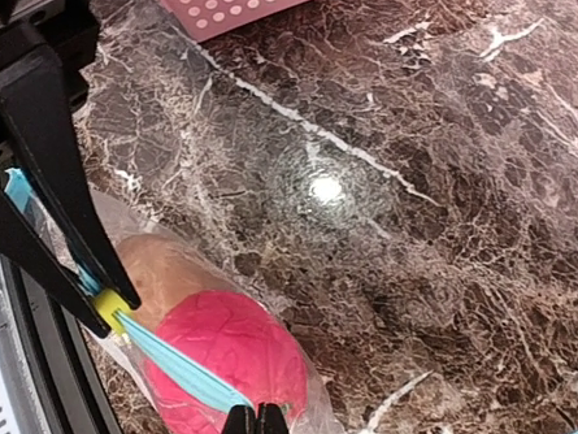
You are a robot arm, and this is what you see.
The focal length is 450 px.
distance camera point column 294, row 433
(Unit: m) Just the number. 0.228
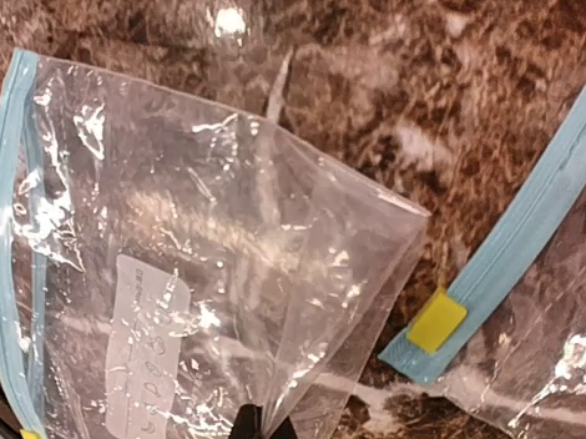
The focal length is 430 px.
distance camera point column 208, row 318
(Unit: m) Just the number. 0.125
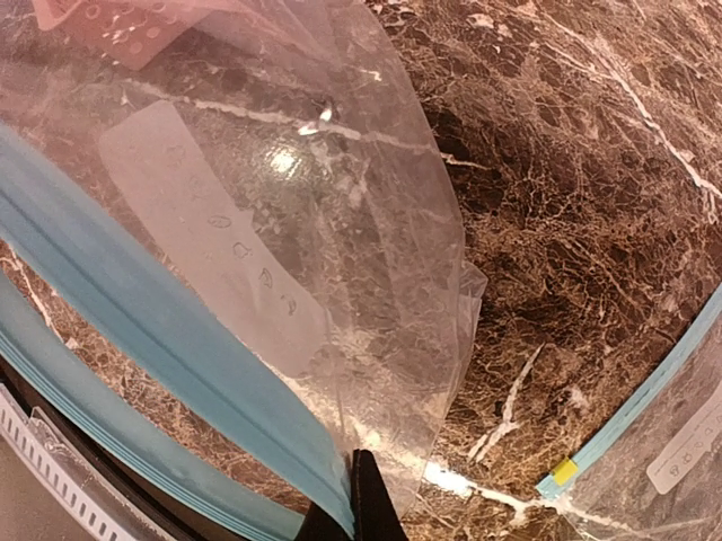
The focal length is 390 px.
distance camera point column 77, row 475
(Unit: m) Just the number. 0.209
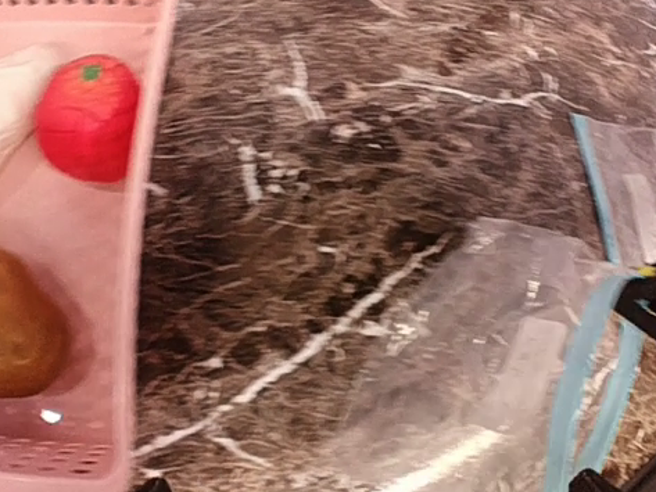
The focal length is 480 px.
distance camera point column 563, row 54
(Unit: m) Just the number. 0.409
